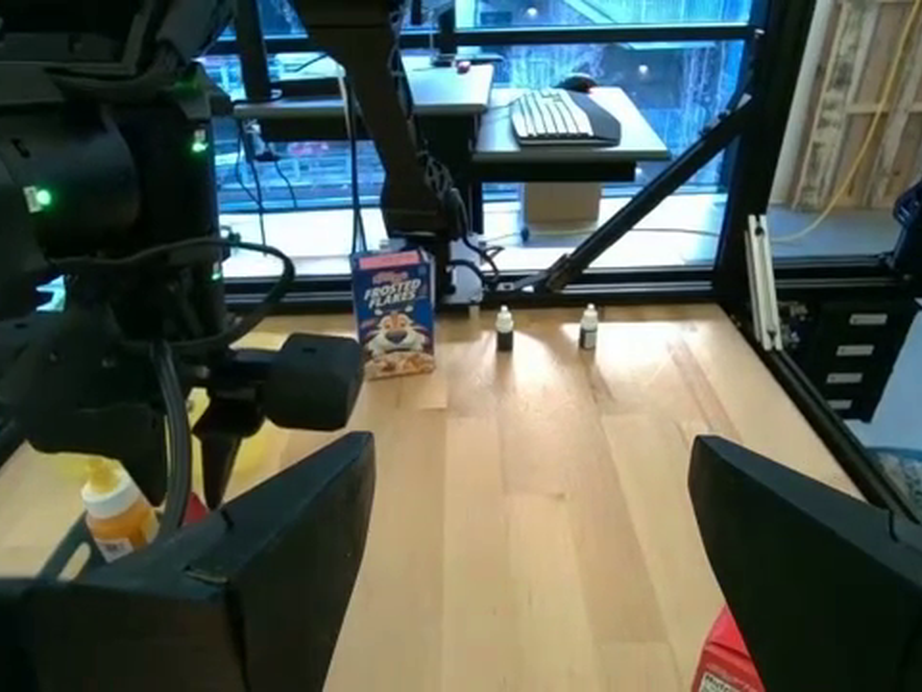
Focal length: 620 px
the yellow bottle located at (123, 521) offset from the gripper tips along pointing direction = 0.217 m
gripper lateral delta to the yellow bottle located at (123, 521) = left 0.221 m
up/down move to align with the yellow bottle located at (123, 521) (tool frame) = down 0.168 m
